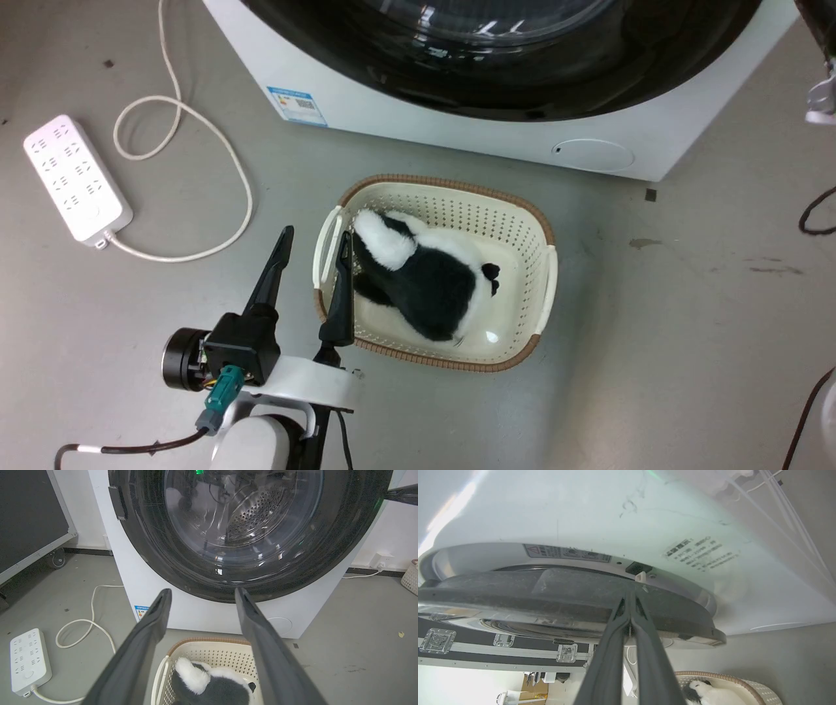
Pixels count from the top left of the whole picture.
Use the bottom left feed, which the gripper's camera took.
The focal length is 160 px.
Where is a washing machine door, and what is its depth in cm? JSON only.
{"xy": [183, 567], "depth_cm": 38.2}
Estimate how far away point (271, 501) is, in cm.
34.3
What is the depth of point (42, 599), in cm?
74.5
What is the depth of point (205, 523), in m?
0.381
